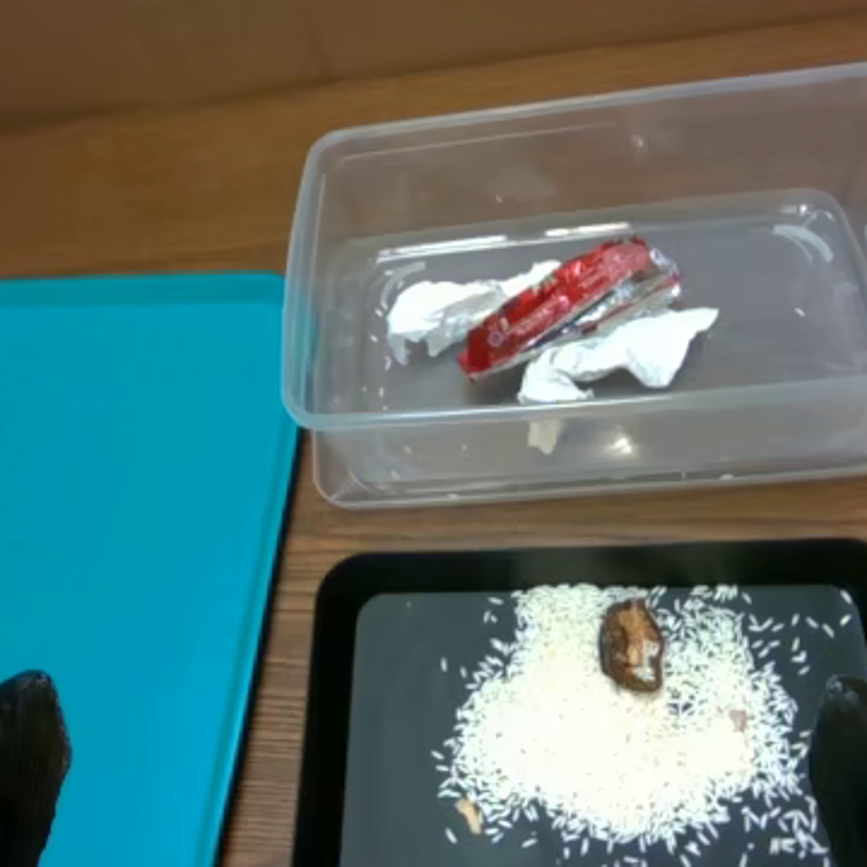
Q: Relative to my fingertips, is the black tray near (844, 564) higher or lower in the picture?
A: In the picture, the black tray near (844, 564) appears higher than the fingertips.
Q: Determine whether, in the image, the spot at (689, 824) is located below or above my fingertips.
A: In the image, the spot at (689, 824) is below the fingertips.
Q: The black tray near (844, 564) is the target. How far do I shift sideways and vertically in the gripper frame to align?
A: The in-plane displacement from the gripper axis to the black tray near (844, 564) amounts to 0.191 m right and 0.137 m down.
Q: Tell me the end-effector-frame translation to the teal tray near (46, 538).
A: The TCP reaches the teal tray near (46, 538) after a tool-frame translation of 0.233 m left, 0.180 m down and 0.322 m forward.
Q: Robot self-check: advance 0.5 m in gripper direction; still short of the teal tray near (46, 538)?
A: no
